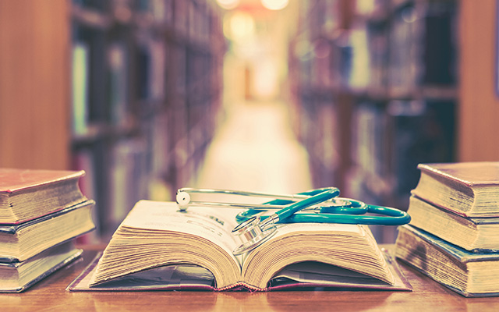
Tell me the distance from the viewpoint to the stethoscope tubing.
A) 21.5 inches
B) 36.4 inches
B)
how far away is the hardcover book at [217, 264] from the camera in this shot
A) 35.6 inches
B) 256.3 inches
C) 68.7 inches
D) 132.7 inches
A)
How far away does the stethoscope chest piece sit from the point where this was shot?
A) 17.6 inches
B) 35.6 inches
B)
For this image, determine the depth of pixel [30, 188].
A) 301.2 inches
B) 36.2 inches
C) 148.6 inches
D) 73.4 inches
B)
